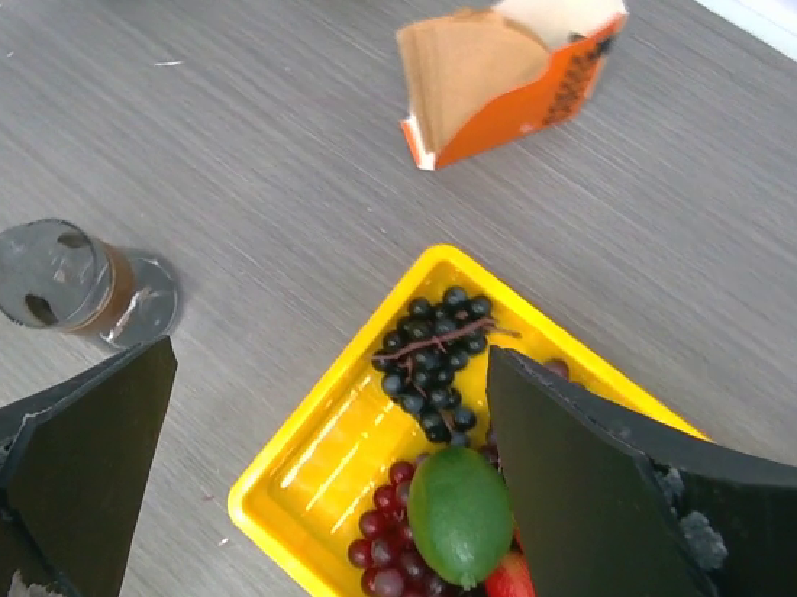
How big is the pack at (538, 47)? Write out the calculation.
Physical size ≈ 15.8 cm
Edge pixels: (409, 102), (628, 10)
Size in pixels = √((628 - 409)² + (102 - 10)²) = 238 px
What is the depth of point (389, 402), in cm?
44.9
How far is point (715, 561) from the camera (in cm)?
6.2
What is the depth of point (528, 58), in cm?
42.5
